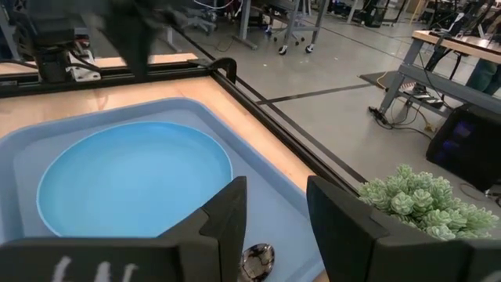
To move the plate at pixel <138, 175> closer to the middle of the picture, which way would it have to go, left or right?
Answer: right
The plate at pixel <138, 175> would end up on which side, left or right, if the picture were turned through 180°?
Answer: right
